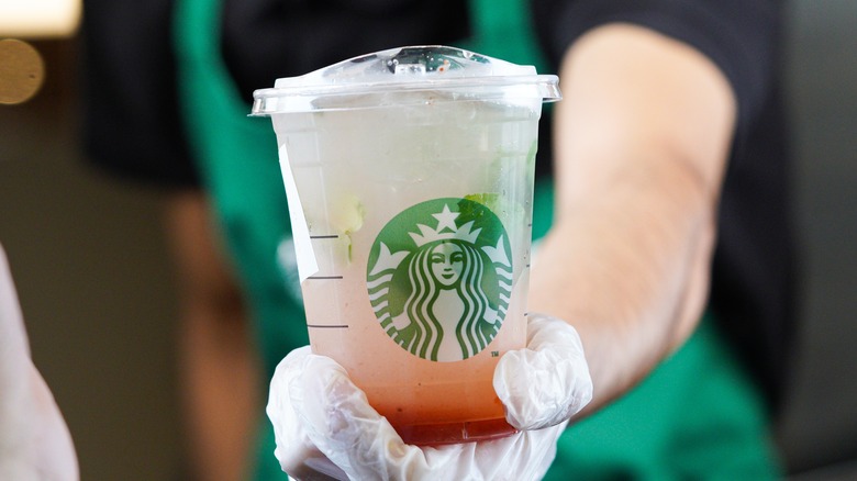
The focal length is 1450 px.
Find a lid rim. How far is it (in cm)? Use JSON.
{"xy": [404, 85], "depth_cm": 47.8}
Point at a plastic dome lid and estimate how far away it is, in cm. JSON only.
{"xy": [405, 82], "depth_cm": 47.8}
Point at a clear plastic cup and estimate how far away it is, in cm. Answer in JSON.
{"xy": [414, 224], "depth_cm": 48.2}
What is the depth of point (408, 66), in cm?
49.7
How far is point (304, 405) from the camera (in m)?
0.479
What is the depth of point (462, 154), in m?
0.487
